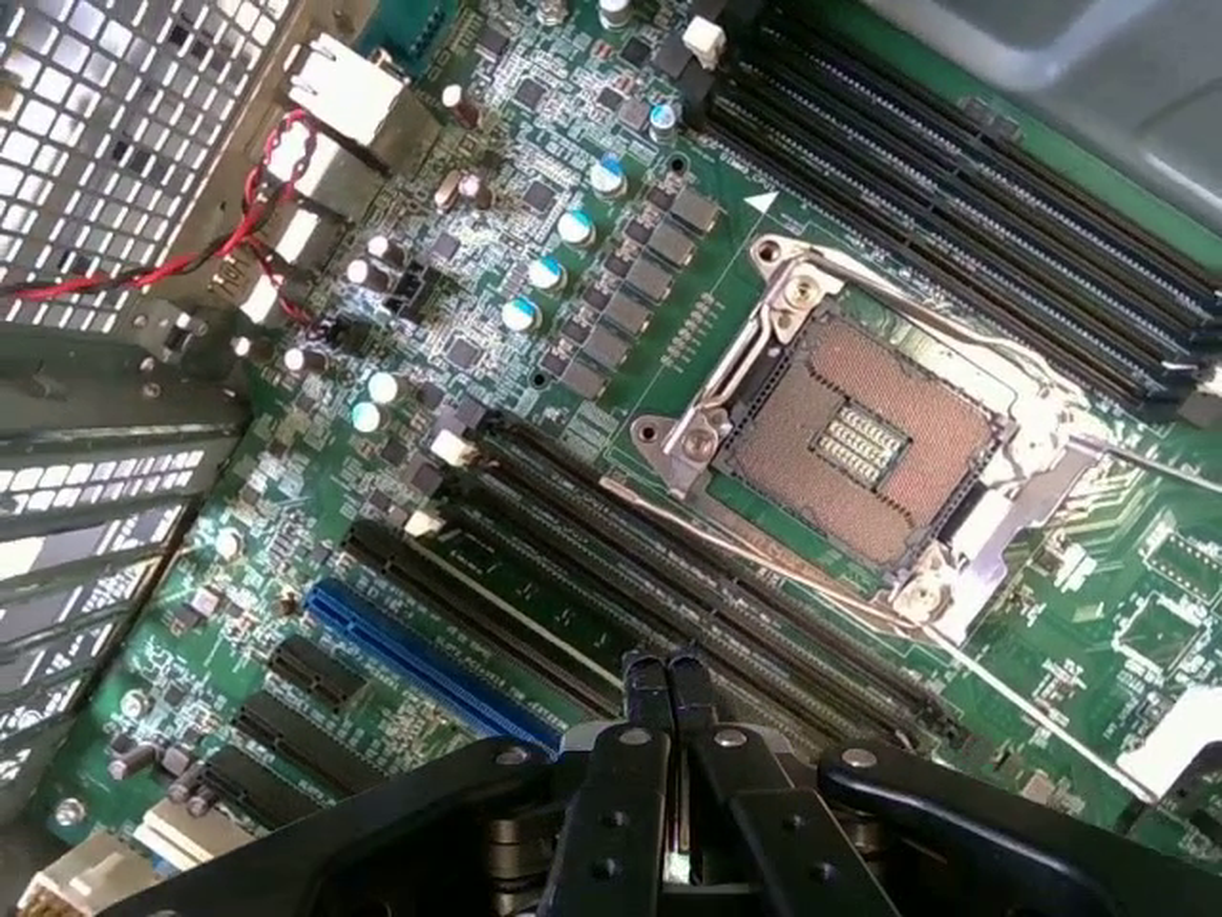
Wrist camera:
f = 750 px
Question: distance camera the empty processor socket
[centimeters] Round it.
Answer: 19

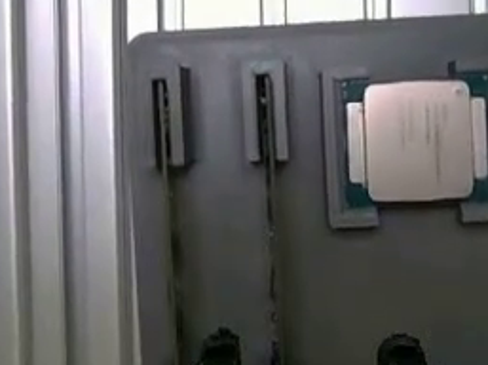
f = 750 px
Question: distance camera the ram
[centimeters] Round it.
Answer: 28

